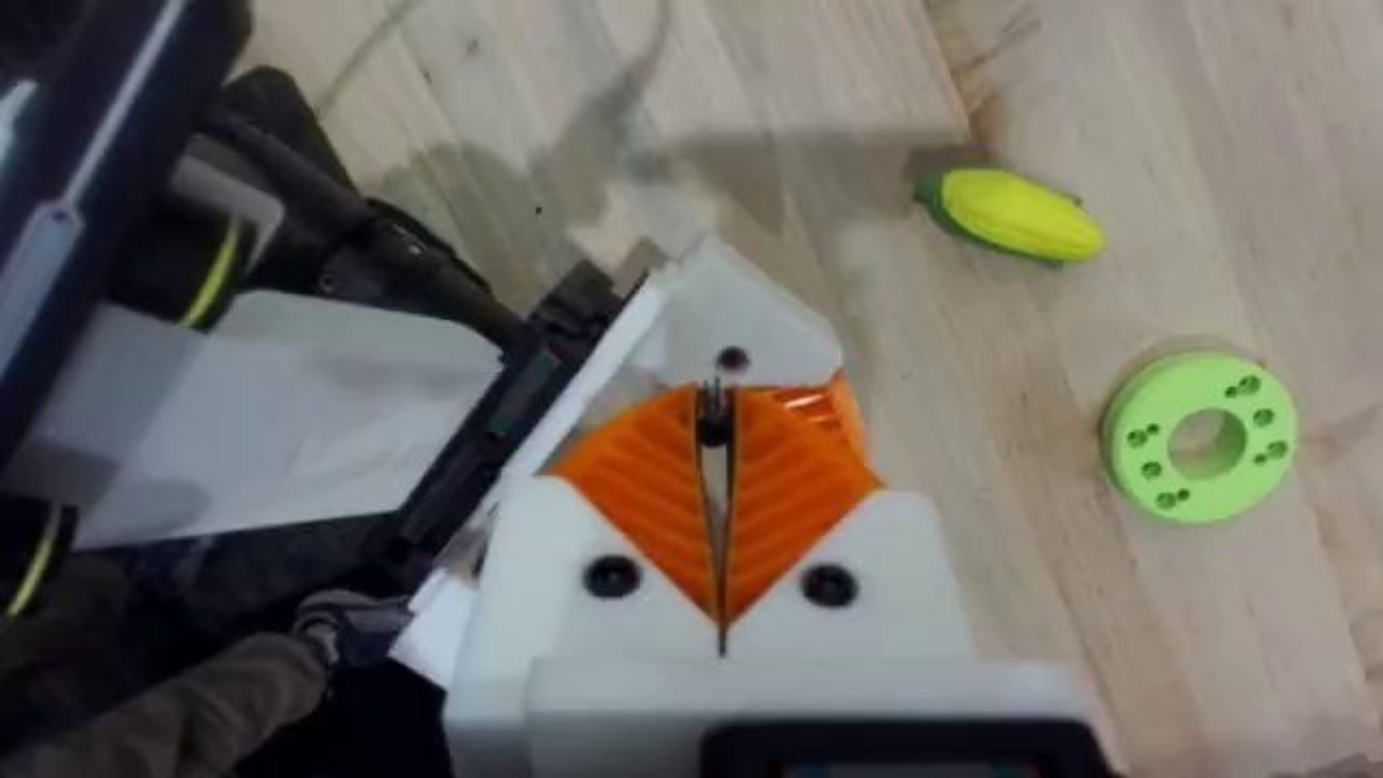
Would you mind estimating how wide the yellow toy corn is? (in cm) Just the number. 3.5
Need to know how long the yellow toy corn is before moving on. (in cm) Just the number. 9.2
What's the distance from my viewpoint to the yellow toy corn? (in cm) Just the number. 36.2
